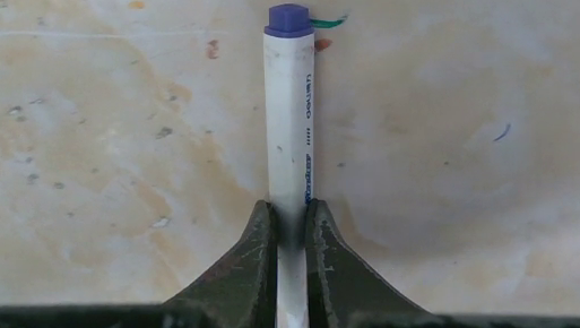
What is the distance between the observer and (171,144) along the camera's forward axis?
0.14m

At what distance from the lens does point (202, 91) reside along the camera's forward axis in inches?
5.46

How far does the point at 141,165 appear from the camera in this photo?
0.483 ft

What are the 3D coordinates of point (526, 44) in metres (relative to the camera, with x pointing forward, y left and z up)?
(0.135, -0.067, 0.034)

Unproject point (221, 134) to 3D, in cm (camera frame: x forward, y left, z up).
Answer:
(14.4, 2.0, 0.9)

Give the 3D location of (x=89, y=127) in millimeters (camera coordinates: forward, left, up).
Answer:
(142, 57, 11)

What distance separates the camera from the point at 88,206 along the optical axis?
0.499 ft

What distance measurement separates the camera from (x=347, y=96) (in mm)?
140

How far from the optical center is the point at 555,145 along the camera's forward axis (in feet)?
0.48

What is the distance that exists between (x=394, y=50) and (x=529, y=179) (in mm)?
62

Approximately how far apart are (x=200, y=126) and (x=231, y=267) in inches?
2.33

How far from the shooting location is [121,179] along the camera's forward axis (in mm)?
149

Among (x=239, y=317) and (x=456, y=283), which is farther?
(x=456, y=283)

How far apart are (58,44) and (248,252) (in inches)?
3.15

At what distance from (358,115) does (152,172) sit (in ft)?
0.21

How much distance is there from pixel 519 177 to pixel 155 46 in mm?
116

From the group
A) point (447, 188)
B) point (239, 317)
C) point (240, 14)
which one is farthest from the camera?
point (447, 188)

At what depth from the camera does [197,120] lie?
0.466 ft

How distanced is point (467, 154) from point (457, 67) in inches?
1.09

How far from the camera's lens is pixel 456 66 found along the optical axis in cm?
13.7

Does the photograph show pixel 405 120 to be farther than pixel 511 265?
No

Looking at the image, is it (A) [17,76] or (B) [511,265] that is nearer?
(A) [17,76]

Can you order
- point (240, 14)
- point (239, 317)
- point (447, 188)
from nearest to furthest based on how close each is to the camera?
1. point (239, 317)
2. point (240, 14)
3. point (447, 188)
